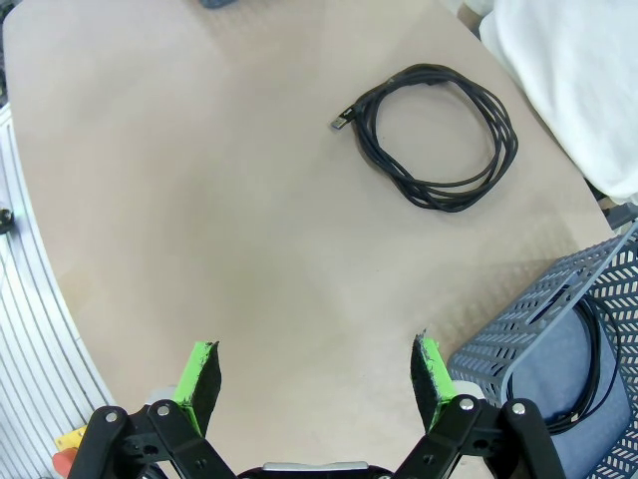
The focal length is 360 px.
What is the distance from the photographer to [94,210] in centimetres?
33.4

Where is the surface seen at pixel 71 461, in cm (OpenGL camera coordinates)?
(-32.3, -27.8, -32.8)

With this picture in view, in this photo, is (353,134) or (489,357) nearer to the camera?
(489,357)

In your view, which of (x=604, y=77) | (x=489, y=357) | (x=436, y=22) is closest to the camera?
(x=489, y=357)

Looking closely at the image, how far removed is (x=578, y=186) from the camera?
0.368 metres

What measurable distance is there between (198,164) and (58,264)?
7.70 inches

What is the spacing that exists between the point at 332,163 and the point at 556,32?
326 mm

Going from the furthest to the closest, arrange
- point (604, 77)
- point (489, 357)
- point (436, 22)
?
point (436, 22) > point (604, 77) > point (489, 357)

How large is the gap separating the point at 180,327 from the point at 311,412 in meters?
0.147

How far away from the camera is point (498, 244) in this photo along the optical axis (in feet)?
1.144

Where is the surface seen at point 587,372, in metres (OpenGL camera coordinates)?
(0.320, -0.149, -0.326)

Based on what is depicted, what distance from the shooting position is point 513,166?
0.365m

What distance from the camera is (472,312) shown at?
1.100ft

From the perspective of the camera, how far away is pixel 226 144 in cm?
35.2

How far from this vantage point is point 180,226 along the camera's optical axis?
13.23 inches

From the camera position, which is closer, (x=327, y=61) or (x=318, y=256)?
(x=318, y=256)

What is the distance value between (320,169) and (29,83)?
452 millimetres

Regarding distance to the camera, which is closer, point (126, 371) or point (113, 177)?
point (126, 371)

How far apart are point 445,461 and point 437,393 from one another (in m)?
0.029

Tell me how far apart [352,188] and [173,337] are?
0.226m

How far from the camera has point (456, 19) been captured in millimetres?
401

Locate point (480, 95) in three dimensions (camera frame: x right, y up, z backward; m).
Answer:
(0.180, 0.169, -0.348)

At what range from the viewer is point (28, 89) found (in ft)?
1.172
